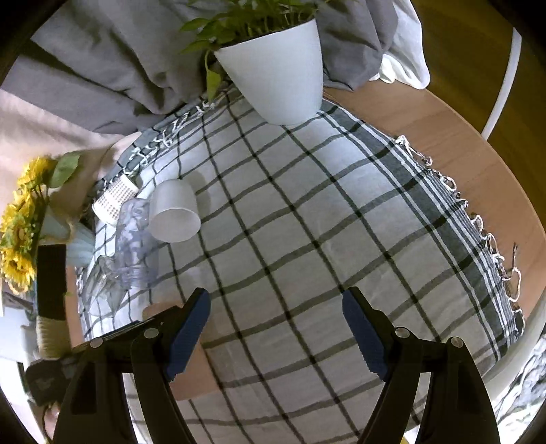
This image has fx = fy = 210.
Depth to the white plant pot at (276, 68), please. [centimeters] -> roughly 19.1 centimeters
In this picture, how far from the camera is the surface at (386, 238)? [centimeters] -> roughly 19.8 centimeters
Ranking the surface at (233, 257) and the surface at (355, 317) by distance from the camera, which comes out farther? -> the surface at (233, 257)
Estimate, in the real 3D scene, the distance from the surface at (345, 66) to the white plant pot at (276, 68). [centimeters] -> roughly 16.6 centimeters
